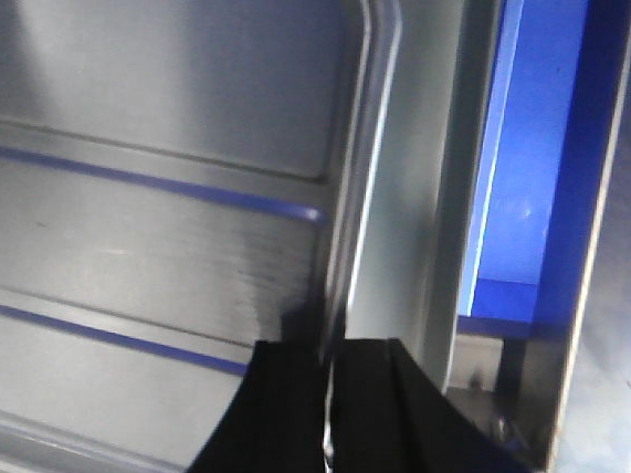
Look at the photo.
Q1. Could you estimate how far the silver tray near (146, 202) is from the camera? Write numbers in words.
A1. Thirteen centimetres.

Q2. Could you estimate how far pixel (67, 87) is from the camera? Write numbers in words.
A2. Thirteen centimetres.

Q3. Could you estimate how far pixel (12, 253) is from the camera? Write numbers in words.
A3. Fourteen centimetres.

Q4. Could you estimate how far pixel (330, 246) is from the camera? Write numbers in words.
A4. Thirteen centimetres.

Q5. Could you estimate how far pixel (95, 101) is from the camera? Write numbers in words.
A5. Thirteen centimetres.

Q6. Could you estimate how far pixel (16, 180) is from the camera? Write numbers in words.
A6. Fourteen centimetres.

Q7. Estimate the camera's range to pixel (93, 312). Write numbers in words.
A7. Fourteen centimetres.

